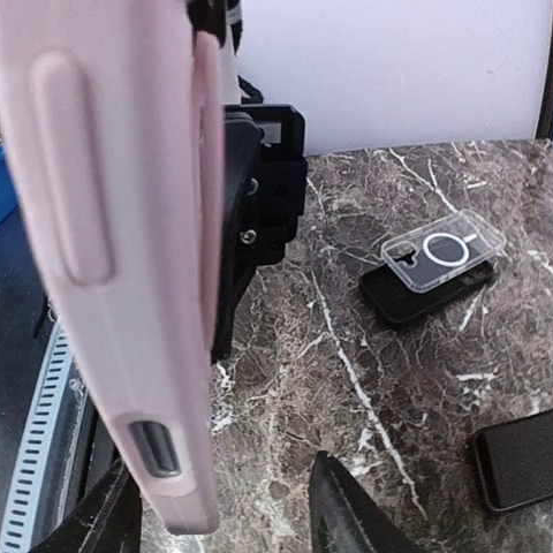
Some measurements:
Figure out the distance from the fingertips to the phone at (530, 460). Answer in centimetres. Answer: I estimate 29.4 centimetres.
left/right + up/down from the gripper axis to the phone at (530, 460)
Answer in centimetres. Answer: It's 24.4 centimetres right and 14.2 centimetres down.
